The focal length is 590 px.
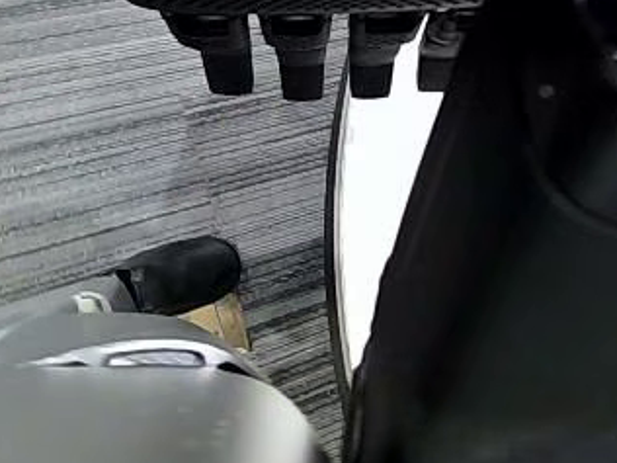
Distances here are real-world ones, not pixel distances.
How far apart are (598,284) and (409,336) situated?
0.021m

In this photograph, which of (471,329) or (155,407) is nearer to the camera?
(471,329)

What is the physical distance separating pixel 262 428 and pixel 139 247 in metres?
0.525

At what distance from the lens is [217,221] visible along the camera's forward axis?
24.45 inches

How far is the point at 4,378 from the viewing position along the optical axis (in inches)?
4.70

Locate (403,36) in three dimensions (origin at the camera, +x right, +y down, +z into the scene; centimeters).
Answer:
(2.1, -4.3, 12.6)

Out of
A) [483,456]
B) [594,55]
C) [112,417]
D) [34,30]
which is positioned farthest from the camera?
[34,30]

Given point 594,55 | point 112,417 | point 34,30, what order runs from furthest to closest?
point 34,30 > point 112,417 > point 594,55

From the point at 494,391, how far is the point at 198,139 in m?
0.589

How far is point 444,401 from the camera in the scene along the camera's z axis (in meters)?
0.065

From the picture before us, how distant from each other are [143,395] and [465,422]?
0.067 m

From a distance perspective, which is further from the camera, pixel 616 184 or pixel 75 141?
pixel 75 141

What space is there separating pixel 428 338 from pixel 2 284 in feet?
1.969

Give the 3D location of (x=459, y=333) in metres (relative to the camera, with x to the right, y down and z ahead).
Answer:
(0.015, 0.010, 0.059)

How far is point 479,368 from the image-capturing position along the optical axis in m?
0.060

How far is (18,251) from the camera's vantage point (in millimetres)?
585

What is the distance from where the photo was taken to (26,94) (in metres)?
0.593

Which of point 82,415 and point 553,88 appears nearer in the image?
point 553,88

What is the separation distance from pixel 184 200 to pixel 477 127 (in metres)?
0.582

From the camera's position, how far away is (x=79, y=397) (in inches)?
4.37

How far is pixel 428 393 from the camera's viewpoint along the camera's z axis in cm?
6.6

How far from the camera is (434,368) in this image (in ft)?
0.209

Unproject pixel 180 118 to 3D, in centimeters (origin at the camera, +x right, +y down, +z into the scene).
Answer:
(-13.3, -11.9, 62.1)
